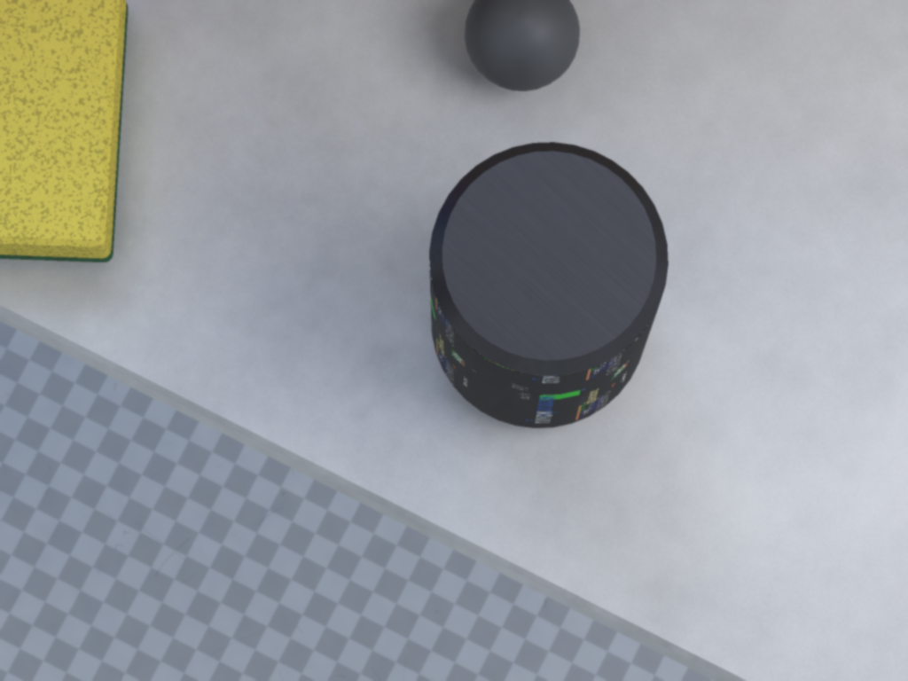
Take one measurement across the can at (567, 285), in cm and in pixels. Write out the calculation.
Real size ≈ 7.2 cm
Edge pixels: (430, 285), (665, 285)
Size in pixels = 665 − 430 = 235 px
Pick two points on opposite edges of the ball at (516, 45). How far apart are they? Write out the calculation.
Real size ≈ 3.8 cm
Edge pixels: (465, 45), (578, 45)
Size in pixels = 578 − 465 = 113 px
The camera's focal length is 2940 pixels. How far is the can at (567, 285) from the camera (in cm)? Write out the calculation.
Depth = focal length × real size / size in pixels = 2940 × 7.2 / 235 = 90.1 cm
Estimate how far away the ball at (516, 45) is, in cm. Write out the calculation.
Depth = focal length × real size / size in pixels = 2940 × 3.8 / 113 = 98.9 cm
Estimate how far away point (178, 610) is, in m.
1.673
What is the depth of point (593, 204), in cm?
90.9
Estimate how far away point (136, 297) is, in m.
1.016
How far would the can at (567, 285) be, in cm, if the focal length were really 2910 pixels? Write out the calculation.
Depth = focal length × real size / size in pixels = 2910 × 7.2 / 235 = 89.2 cm
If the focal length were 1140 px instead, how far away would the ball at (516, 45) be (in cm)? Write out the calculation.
Depth = focal length × real size / size in pixels = 1140 × 3.8 / 113 = 38.3 cm
